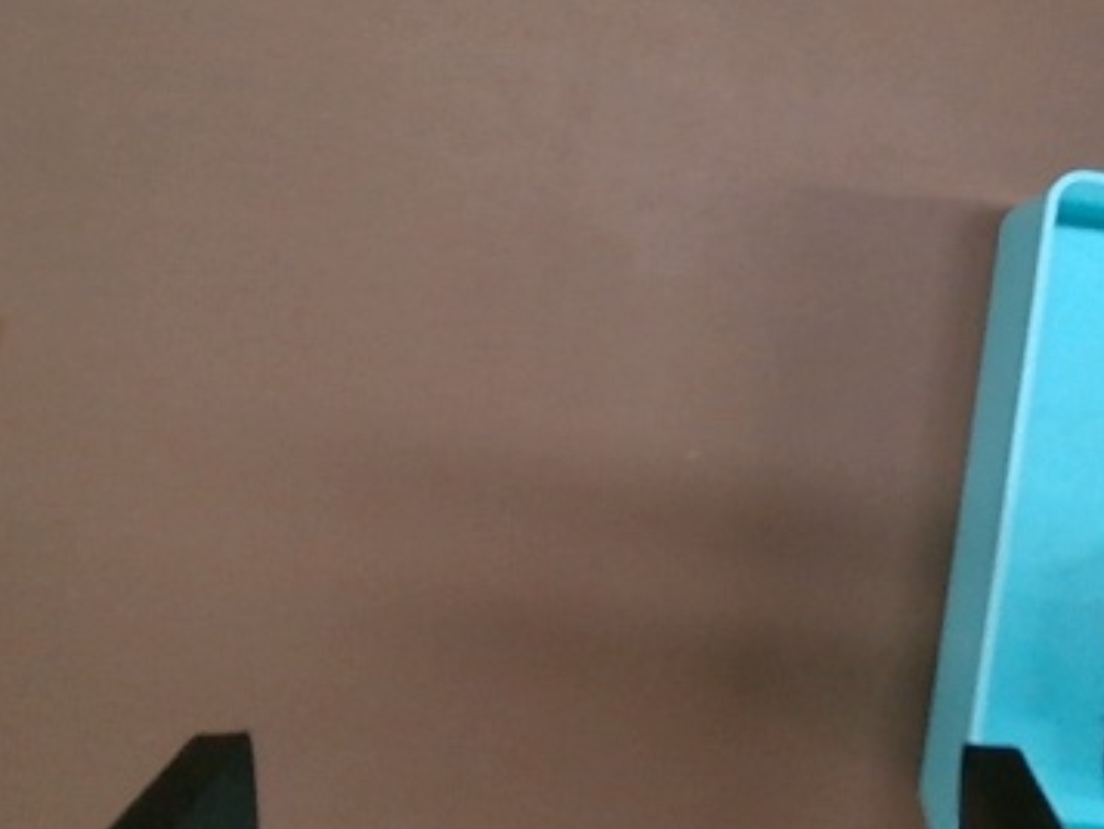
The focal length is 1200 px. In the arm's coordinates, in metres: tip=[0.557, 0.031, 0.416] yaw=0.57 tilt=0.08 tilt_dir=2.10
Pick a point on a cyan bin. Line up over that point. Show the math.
Cyan bin: pixel (1000, 521)
Going straight down, the gripper lands at: (665, 431)
Gap right in the picture ≈ 0.138 m
Gap up in the picture ≈ -0.029 m
Picture right, in the arm's axes = (cos(yaw), sin(yaw)) = (cos(0.57), sin(0.57)) = (0.842, 0.540)
Picture up, in the arm's axes = (-sin(yaw), cos(yaw)) = (-0.540, 0.842)
Move = gap right × picture right + gap up × picture up = 0.138 × (0.842, 0.540) + (-0.029) × (-0.540, 0.842) = (0.132, 0.050) m
New position = tip + move = (0.557, 0.031) + (0.132, 0.050) = (0.689, 0.081) m
Length of the move = √(0.132² + 0.050²) = 0.141 m
Lined up before moving (within 0.02 m)? 0.141 ≥ 0.02, so no
